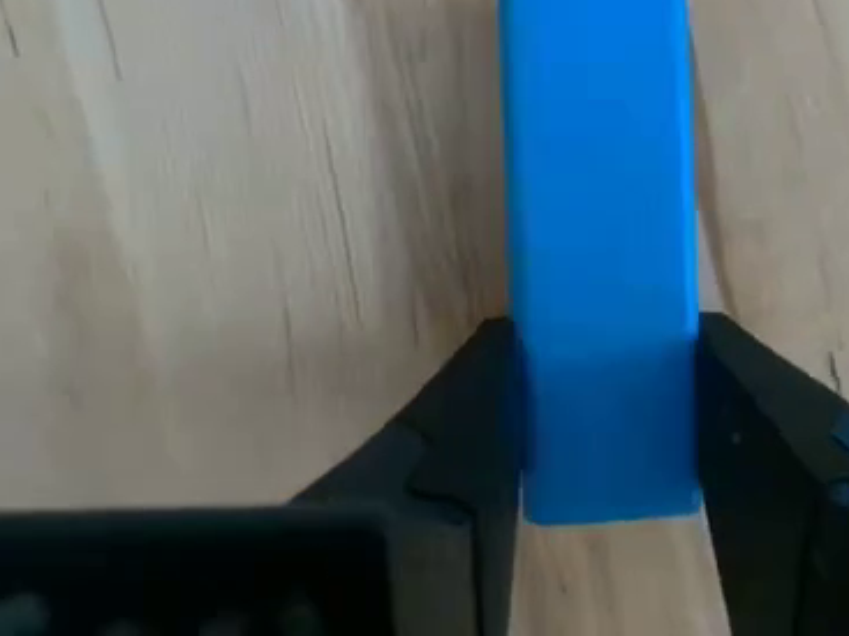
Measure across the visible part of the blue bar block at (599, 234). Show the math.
Real span ≈ 2.3 cm
Edges: (510, 238), (695, 231)
Span in the image = sqrt((695 - 510)^2 + (238 - 231)^2) = 185 px
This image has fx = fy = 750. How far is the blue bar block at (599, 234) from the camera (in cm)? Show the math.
Distance = focal length * real span / span in the image = 750 * 2.3 / 185 = 9.3 cm
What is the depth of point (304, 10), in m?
0.113
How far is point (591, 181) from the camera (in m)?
0.095
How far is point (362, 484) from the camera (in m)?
0.062
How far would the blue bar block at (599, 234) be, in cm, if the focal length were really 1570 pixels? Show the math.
Distance = focal length * real span / span in the image = 1570 * 2.3 / 185 = 19.5 cm
